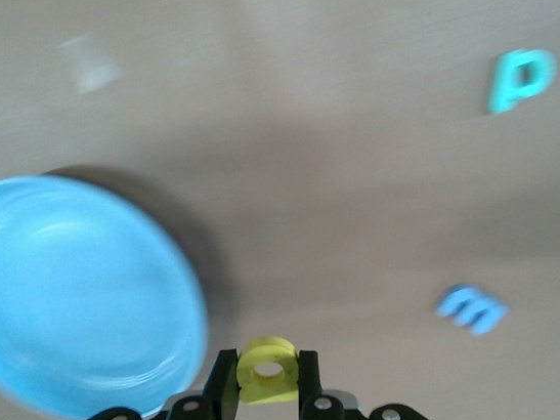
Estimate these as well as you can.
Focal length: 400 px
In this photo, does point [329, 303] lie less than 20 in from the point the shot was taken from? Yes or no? Yes.
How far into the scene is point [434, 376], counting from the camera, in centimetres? 28.1 cm.
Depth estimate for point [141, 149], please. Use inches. 10.1 in.
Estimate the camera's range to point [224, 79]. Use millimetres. 237 mm.
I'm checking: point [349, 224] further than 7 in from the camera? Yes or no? Yes.
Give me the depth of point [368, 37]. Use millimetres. 219 mm.
